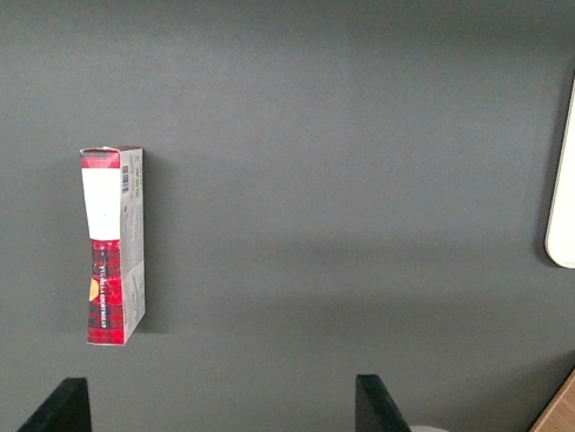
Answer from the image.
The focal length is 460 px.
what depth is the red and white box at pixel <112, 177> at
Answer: About 0.423 meters.
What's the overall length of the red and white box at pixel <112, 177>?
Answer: It's about 0.204 meters long.
